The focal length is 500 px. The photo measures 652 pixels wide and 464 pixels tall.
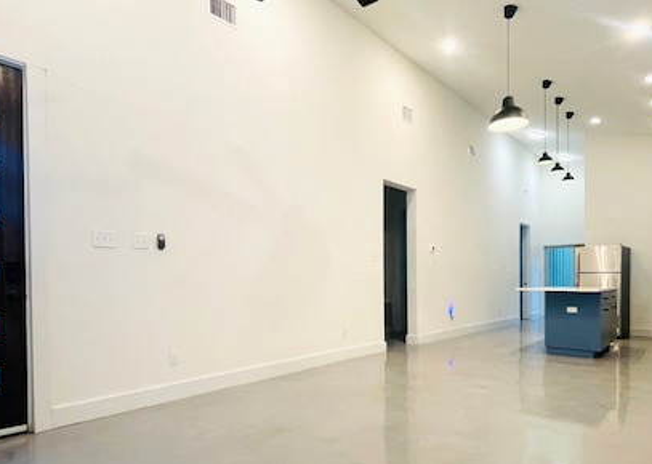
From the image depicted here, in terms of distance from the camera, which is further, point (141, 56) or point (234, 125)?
point (234, 125)

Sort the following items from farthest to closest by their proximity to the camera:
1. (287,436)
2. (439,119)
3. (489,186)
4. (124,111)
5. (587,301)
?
(489,186) → (439,119) → (587,301) → (124,111) → (287,436)

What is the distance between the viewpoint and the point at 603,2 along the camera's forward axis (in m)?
5.32

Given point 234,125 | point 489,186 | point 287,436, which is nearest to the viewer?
point 287,436

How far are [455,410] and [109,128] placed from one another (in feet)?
11.4

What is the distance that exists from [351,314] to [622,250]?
580 cm

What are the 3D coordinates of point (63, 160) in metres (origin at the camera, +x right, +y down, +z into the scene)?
(-1.88, -0.50, 3.59)

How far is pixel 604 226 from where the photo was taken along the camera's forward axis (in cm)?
998

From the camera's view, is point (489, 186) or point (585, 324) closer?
point (585, 324)

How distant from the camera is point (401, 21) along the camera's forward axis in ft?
21.7

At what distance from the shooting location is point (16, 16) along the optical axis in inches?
134

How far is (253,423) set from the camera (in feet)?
11.6

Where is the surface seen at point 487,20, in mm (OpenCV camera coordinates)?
(1895, -2481, 6134)

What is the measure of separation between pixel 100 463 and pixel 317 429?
4.55 feet

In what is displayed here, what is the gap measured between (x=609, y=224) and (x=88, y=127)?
958cm

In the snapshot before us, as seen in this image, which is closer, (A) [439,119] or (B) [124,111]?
(B) [124,111]

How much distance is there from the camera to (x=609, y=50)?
6354 millimetres

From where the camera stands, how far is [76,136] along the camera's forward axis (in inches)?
145

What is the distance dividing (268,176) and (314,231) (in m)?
0.95

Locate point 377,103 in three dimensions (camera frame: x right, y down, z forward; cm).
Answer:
(71, -180, 723)

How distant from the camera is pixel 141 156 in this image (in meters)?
4.08

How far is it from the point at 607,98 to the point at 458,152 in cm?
247

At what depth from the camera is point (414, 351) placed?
23.3 feet
